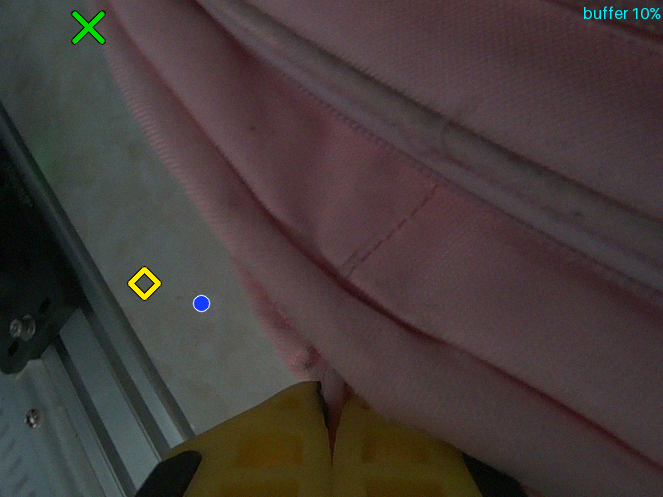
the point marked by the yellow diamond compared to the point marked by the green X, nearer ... The point marked by the yellow diamond
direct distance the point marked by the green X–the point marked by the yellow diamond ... 17.1 cm
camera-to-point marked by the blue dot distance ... 18.7 cm
